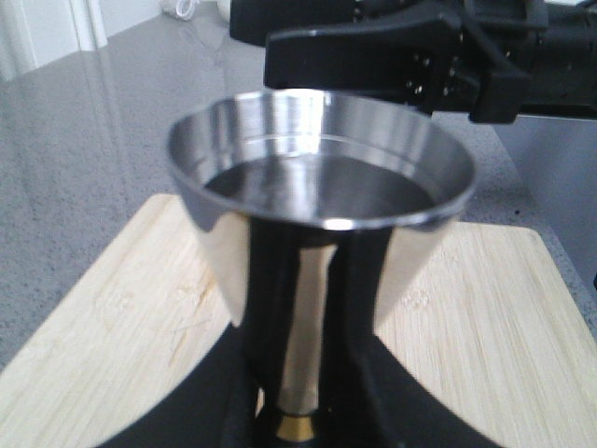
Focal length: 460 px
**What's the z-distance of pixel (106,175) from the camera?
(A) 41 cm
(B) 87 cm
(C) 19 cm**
(A)

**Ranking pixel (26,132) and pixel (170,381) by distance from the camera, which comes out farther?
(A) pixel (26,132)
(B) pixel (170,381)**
(A)

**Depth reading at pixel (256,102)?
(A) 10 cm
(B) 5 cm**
(A)

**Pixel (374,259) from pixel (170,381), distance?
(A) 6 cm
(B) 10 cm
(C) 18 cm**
(C)

